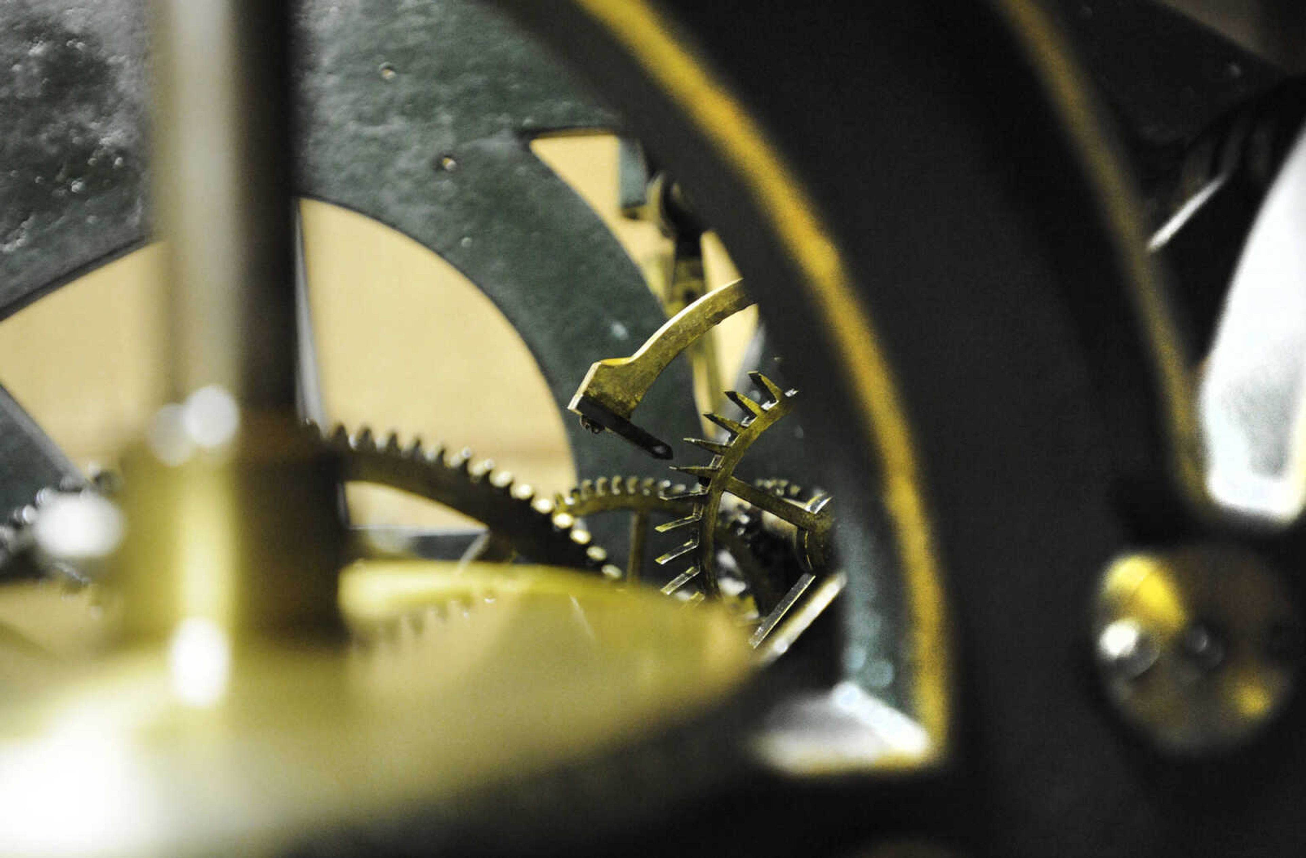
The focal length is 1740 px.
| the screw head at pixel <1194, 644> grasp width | 2 cm |
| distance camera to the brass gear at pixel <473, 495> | 44 cm |
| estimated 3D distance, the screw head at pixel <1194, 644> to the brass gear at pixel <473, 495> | 28 cm |
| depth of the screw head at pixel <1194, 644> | 18 cm |
